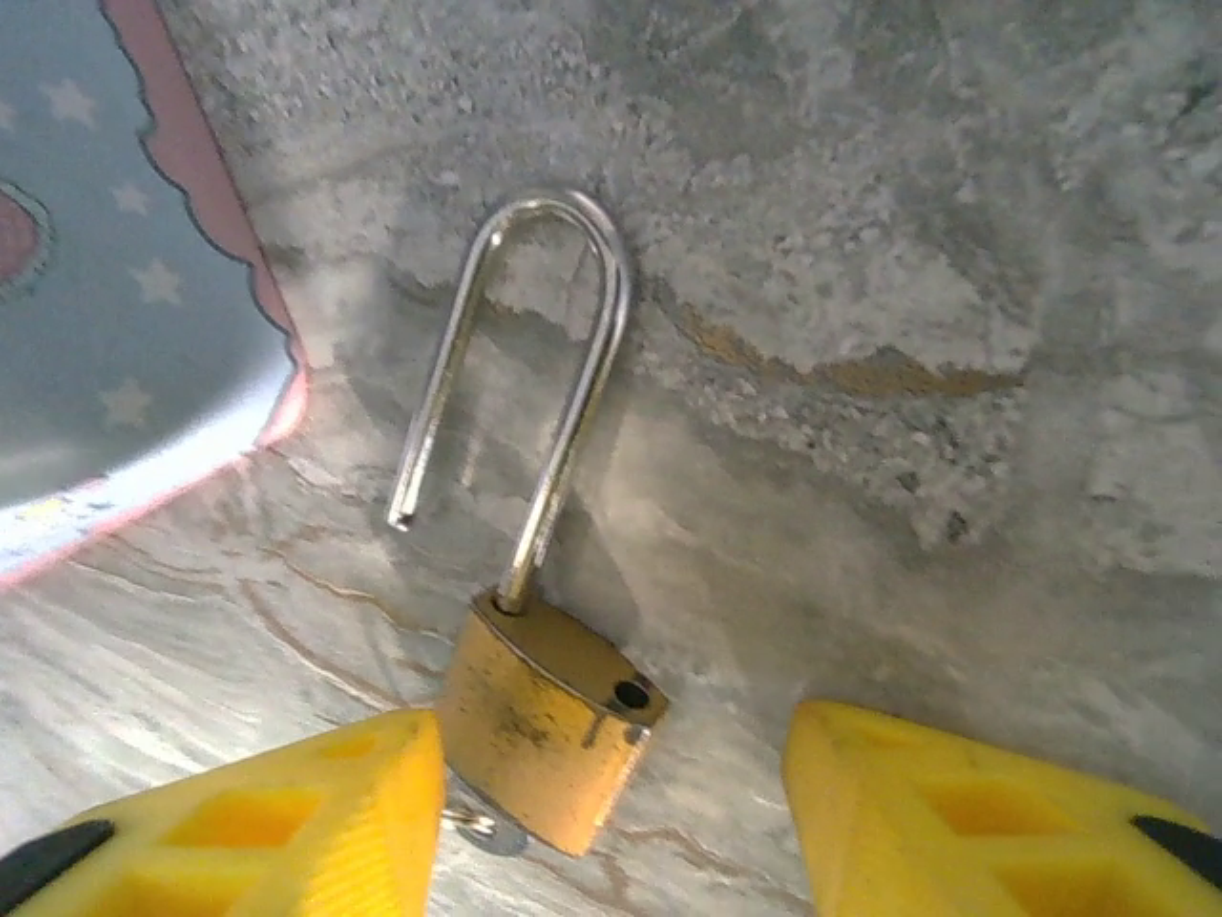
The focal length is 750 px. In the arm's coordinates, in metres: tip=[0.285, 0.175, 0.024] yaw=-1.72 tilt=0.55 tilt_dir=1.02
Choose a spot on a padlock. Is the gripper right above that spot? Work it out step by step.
Padlock: at (550, 717)
Spot straight below the gripper: (622, 741)
Gap right in the image: about -0.007 m
Gap up in the image: about 0.004 m
Image right, in the arm's axes = (cos(yaw), sin(yaw)) = (cos(-1.72), sin(-1.72)) = (-0.149, -0.989)
Image up, in the arm's axes = (-sin(yaw), cos(yaw)) = (0.989, -0.149)
Move = gap right * image right + gap up * image up = -0.007 * (-0.149, -0.989) + 0.004 * (0.989, -0.149) = (0.005, 0.006) m
Goal = tip + move = (0.285, 0.175) + (0.005, 0.006) = (0.290, 0.181) m
Distance to move = sqrt(0.005^2 + 0.006^2) = 0.008 m
Lined up (within 0.02 m)? 0.008 < 0.02, so yes
